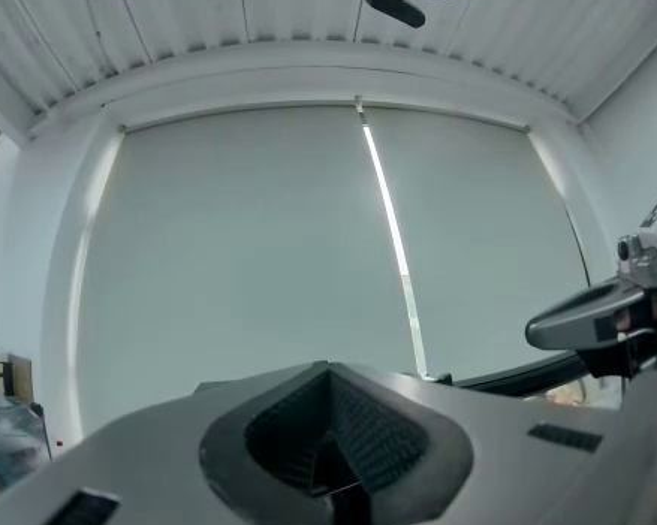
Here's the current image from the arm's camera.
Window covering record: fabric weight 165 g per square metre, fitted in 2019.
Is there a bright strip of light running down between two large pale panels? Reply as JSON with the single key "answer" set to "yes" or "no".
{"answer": "yes"}
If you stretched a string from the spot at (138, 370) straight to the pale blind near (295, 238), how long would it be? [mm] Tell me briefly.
Estimated: 1027 mm.
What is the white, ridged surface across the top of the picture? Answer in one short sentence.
It is the ceiling of the room.
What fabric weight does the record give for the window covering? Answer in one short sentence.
The record gives a fabric weight of 165 g per square metre.
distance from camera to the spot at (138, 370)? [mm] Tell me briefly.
Depth: 850 mm.
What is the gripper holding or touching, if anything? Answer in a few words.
Nothing that can be seen.
